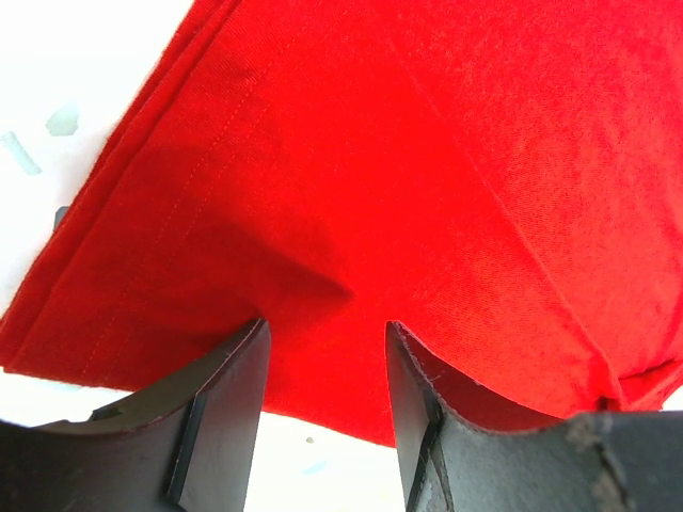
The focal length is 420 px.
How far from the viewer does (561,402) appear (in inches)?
12.54

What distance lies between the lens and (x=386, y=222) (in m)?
0.161

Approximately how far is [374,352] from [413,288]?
0.034m

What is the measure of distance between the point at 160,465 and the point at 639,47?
25.0 cm

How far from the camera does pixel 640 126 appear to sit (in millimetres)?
222

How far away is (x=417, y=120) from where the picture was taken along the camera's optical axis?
0.148 meters

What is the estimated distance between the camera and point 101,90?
99 mm

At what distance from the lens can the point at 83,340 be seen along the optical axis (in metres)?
0.119

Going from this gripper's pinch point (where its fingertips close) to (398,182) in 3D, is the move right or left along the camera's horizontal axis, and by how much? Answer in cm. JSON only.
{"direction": "right", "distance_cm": 2.7}

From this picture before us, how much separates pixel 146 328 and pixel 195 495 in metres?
0.067

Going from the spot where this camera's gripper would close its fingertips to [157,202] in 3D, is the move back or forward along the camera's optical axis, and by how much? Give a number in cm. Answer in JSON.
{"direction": "back", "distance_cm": 3.2}

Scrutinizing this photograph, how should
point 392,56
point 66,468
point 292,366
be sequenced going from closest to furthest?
point 66,468 < point 392,56 < point 292,366

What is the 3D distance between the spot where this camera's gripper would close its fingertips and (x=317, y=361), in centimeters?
3.0

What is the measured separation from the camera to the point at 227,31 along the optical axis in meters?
0.107

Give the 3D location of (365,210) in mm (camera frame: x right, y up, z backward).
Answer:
(6, 18, -154)

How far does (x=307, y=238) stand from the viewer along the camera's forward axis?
0.481ft

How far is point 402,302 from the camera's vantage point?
18.6 centimetres

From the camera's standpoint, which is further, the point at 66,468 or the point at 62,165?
the point at 62,165

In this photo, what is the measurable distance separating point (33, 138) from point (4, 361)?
0.195ft

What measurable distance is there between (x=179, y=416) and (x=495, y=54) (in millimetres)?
157

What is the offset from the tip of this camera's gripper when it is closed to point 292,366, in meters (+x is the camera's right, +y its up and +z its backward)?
(-0.014, -0.018, -0.018)

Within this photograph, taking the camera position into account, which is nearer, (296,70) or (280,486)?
(296,70)

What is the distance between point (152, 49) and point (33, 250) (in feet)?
0.194

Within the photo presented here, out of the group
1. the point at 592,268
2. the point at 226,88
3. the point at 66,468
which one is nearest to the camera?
the point at 66,468

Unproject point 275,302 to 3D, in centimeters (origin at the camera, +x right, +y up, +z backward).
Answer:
(-2.6, -1.6, -15.1)

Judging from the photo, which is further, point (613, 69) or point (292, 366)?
point (613, 69)

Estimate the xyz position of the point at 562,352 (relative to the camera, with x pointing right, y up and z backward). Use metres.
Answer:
(0.148, -0.064, -0.285)
